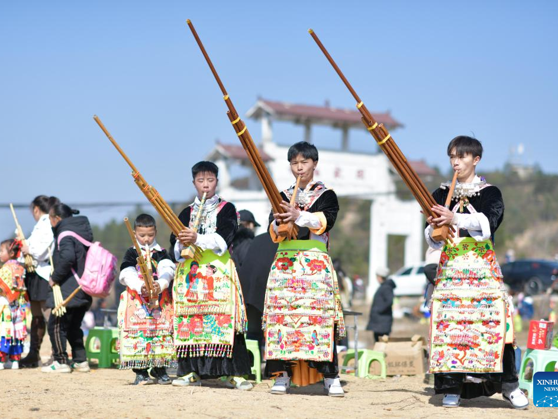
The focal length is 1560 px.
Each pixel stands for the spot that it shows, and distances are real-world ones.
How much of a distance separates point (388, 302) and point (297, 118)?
32.0 m

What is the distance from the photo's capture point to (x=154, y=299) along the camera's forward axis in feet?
41.5

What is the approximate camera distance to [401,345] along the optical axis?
16.1 meters

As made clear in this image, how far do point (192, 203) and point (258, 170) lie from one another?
188cm

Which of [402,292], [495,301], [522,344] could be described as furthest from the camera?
[402,292]

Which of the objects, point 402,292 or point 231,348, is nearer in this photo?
point 231,348

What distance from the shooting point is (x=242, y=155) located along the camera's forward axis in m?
51.9

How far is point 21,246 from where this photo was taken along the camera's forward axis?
15147mm

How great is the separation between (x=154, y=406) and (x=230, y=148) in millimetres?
42502

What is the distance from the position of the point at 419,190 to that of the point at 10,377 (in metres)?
4.99

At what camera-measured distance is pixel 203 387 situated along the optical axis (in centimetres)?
1194

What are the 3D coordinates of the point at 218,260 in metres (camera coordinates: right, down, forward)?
(-0.47, 0.39, 11.94)

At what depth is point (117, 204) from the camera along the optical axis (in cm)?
2973

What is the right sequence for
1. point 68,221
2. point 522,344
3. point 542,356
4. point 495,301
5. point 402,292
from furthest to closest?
point 402,292 > point 522,344 > point 68,221 > point 542,356 > point 495,301

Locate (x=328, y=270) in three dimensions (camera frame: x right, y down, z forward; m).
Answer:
(0.36, 0.44, 11.13)

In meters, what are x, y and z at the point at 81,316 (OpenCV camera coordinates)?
(-1.86, 1.00, 14.65)

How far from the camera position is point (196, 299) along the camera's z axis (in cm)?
1196

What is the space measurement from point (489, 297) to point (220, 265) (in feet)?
8.09

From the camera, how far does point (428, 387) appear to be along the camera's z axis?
12978mm

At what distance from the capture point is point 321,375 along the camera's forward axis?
1141cm

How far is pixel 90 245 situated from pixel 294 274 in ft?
12.7

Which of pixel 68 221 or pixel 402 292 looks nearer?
pixel 68 221
